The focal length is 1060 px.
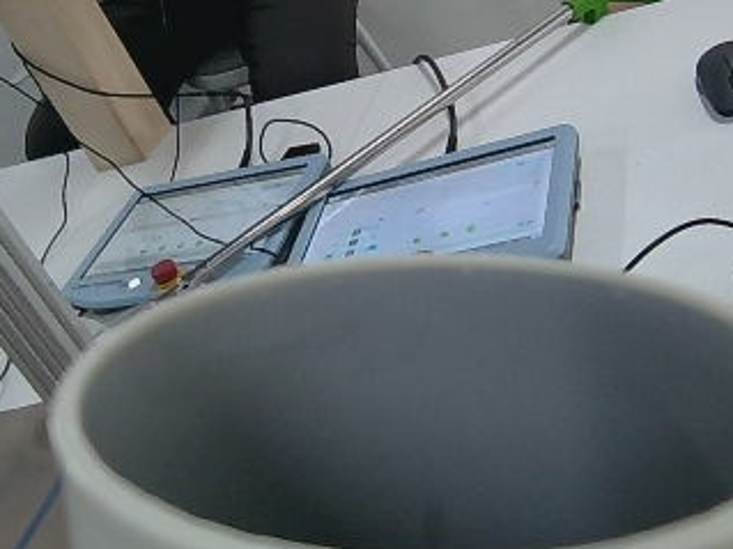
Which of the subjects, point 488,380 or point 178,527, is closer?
point 178,527

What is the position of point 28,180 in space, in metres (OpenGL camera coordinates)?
(-0.527, 0.147, -1.640)

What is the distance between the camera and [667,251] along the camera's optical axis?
35.62 inches

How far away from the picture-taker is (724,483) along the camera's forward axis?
0.445ft

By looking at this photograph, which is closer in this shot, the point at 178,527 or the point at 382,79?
the point at 178,527

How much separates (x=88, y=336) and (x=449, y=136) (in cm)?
50.9

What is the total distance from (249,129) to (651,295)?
52.06 inches

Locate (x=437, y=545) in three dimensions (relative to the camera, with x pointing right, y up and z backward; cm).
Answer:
(1.1, -4.0, -16.2)

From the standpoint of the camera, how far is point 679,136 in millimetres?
1028

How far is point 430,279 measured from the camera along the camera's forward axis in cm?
15.4

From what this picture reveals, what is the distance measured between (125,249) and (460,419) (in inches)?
45.01

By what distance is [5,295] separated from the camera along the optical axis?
785 mm

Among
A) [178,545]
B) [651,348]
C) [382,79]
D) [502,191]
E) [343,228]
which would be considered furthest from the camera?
[382,79]

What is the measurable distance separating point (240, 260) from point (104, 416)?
3.271ft

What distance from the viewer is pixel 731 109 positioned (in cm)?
100.9

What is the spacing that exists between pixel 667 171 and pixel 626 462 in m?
0.889

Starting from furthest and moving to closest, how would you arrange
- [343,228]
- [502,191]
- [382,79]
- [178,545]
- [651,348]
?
[382,79] > [343,228] > [502,191] > [651,348] > [178,545]

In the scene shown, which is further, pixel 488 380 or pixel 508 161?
pixel 508 161

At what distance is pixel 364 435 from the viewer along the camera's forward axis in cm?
15.9

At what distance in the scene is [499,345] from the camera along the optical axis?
0.507ft

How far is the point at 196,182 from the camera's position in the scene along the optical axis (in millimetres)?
1321

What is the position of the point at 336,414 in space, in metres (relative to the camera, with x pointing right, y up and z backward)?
(-0.004, -0.020, -0.157)
